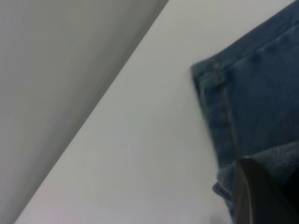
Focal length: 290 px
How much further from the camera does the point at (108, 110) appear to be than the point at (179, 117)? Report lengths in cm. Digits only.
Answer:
5.5
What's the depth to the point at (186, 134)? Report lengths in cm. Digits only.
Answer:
22.2
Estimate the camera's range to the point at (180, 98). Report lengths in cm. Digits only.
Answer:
23.5
